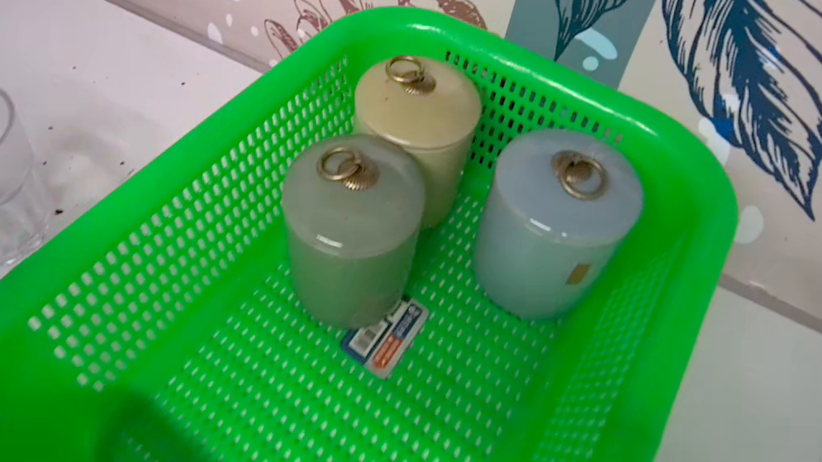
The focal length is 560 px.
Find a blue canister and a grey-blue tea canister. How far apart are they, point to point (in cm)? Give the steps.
Blue canister: at (564, 207), depth ≈ 29.7 cm
Grey-blue tea canister: at (354, 186), depth ≈ 29.5 cm
Offset in the image plane ≈ 11.2 cm
Depth offset = 29.7 - 29.5 = 0.2 cm
Distance = √(offset in the image plane² + depth offset²) = √(11.2² + 0.2²) = 11.2 cm
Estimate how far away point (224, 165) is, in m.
0.33
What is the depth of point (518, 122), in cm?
38.4
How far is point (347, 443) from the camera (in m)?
0.31
